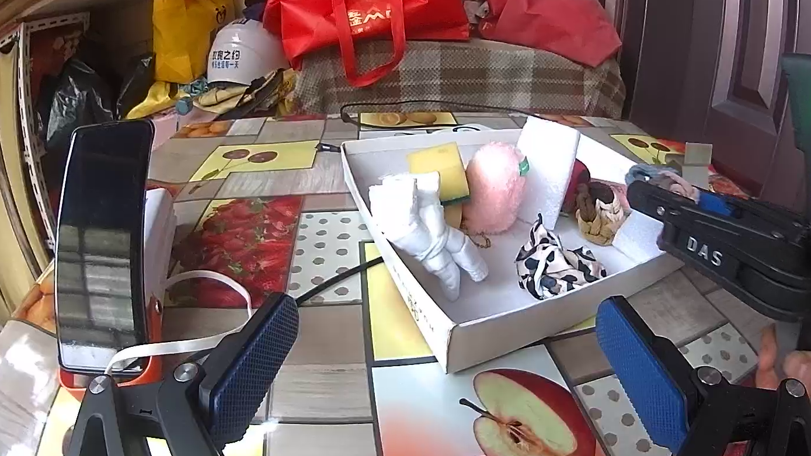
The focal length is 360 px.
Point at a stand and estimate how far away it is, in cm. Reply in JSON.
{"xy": [155, 352], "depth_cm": 10.8}
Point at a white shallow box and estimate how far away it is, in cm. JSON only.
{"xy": [498, 333], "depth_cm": 16.9}
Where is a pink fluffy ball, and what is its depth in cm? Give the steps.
Location: (498, 192)
Opposite edges: (491, 234), (499, 142)
Size in pixels = √((499 − 491)² + (234 − 142)²) = 92 px
True size ≈ 7.1 cm
Depth = focal length × true size ÷ size in pixels = 360 × 7.1 ÷ 92 = 27.8 cm
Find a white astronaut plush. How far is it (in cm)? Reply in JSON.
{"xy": [428, 228], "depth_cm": 20.1}
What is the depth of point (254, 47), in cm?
65.5
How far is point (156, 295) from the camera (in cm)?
16.8
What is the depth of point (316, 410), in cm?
14.5
